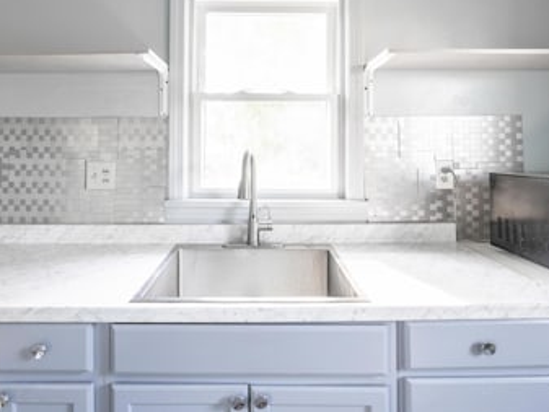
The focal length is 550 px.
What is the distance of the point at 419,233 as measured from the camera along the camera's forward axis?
210 cm

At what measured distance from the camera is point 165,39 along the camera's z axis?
208 cm

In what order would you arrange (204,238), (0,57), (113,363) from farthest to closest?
(204,238), (0,57), (113,363)

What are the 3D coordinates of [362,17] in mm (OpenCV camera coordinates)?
(333, -719, 2096)

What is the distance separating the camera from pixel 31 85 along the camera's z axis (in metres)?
2.05

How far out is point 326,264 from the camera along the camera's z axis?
1983 millimetres

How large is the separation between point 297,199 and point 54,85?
3.34 ft

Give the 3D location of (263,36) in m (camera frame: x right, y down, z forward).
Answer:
(-0.05, -0.67, 2.17)

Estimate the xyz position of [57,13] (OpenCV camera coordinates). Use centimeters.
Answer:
(-82, -72, 205)

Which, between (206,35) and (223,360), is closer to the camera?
(223,360)

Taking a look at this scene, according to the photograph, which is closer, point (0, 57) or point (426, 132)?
point (0, 57)

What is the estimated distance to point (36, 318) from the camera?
1.21 metres

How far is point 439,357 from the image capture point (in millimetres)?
1268

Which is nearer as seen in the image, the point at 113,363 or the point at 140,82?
the point at 113,363

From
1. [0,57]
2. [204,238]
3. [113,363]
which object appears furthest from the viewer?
[204,238]

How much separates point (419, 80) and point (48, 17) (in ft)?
4.70

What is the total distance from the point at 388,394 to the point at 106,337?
0.66 meters

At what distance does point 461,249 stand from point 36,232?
1562 mm

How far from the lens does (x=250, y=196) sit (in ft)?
6.49

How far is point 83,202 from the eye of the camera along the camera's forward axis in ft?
6.78

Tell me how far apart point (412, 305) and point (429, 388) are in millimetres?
195

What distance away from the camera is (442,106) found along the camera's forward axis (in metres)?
2.13

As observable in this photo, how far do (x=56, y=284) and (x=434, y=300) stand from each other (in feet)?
3.14
